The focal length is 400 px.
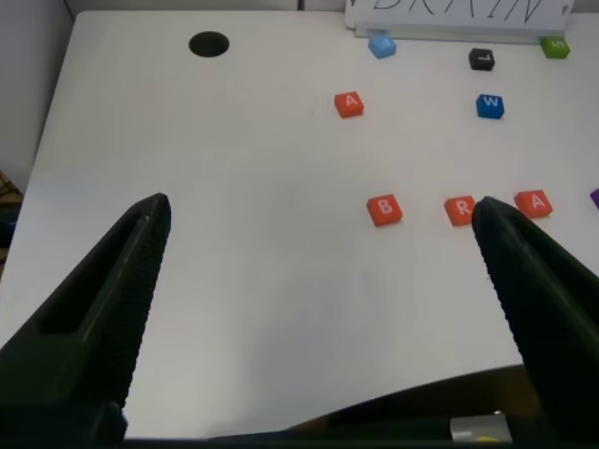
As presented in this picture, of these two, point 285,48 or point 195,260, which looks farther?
point 285,48

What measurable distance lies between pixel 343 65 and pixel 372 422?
1.532 ft

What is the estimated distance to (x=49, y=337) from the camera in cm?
7.3

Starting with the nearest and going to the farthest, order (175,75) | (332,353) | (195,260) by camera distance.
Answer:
(332,353)
(195,260)
(175,75)

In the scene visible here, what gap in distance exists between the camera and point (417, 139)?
20.83 inches

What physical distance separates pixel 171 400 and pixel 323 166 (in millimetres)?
304

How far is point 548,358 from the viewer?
0.089 metres

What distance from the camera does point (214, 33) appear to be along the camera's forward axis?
1.971 ft

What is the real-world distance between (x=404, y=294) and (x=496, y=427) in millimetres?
138

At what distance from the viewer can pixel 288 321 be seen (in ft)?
1.303

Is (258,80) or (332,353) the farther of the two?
(258,80)

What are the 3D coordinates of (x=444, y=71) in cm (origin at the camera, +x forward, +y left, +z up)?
(59.8, -21.4, 22.5)

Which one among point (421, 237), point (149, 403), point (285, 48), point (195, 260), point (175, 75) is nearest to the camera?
point (149, 403)

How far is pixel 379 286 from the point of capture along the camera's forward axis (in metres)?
0.423

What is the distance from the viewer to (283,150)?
19.75 inches

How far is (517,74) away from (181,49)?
1.636 ft

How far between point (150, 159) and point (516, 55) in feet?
1.855

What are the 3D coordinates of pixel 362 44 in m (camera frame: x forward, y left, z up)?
(0.612, -0.095, 0.274)

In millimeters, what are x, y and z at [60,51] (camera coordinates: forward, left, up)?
(584, 357, 258)

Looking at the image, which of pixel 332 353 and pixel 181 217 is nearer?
pixel 332 353

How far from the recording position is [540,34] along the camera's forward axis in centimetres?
63.4

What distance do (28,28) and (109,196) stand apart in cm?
25.5

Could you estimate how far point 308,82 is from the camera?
0.563 m
